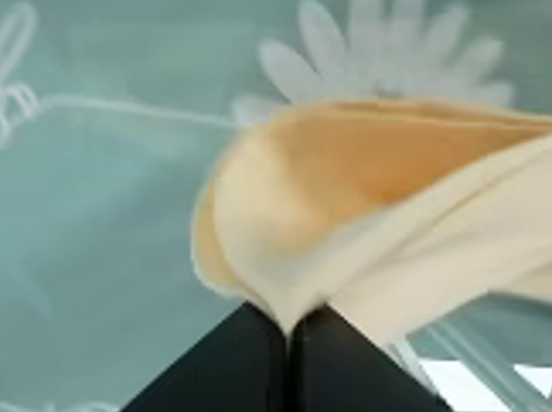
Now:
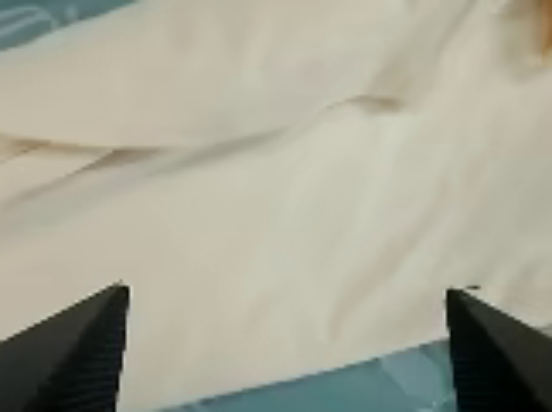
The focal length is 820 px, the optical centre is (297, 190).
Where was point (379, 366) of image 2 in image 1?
out of view
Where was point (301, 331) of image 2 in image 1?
out of view
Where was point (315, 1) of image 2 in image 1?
out of view
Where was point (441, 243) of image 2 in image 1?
out of view
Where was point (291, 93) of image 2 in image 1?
out of view
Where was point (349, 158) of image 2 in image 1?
out of view
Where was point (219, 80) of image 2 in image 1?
out of view
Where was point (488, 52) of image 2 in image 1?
out of view
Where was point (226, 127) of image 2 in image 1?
out of view
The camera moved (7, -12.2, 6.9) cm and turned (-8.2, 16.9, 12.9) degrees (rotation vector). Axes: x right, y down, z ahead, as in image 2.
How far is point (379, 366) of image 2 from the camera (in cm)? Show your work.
Match in image 1: out of view, so can't triangulate
Depth ~ 41.2 cm
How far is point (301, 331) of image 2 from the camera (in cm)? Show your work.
Match in image 1: out of view, so can't triangulate
Depth ~ 35.8 cm
